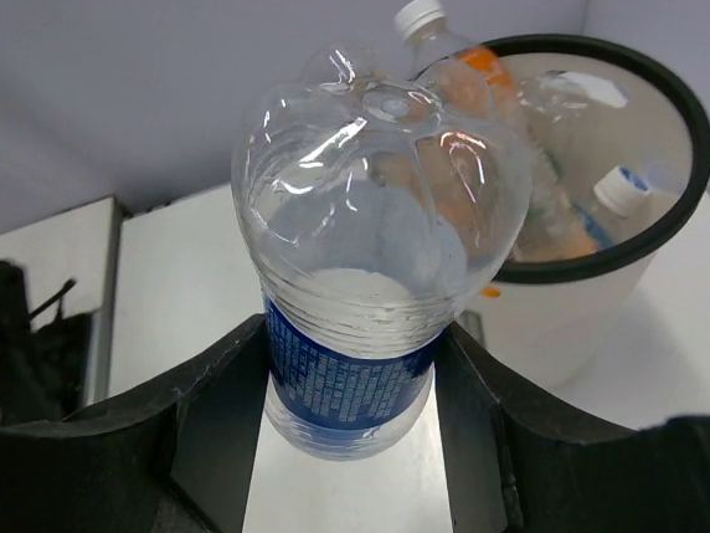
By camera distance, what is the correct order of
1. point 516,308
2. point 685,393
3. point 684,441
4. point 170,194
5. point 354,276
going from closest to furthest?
point 684,441, point 354,276, point 516,308, point 685,393, point 170,194

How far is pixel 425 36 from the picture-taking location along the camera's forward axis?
0.981 feet

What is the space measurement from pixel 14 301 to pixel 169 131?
391mm

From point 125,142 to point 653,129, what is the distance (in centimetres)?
61.3

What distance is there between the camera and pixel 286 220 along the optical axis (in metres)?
0.096

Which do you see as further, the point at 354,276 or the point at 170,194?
the point at 170,194

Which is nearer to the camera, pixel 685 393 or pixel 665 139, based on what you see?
pixel 665 139

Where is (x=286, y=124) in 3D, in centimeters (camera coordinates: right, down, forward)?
(-1.5, -3.1, 10.7)

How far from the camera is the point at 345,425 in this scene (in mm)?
123

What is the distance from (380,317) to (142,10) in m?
0.572

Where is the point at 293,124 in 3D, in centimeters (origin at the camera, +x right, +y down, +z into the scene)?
(-1.3, -3.1, 10.6)

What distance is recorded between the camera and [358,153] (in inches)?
3.83

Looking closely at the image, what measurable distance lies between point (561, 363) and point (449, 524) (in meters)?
0.168

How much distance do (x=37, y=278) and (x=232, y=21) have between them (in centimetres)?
43.2

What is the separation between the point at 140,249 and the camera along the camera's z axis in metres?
0.673

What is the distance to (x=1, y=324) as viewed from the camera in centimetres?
31.2

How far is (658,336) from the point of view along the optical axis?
44.5 cm

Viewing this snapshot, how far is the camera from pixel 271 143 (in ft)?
0.350

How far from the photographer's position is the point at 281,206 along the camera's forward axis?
0.321 feet

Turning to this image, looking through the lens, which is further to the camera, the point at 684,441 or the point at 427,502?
the point at 427,502

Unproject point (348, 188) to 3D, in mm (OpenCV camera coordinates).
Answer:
(-1, -15, 94)

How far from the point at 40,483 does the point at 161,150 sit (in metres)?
0.690

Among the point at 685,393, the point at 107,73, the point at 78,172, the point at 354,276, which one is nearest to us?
the point at 354,276
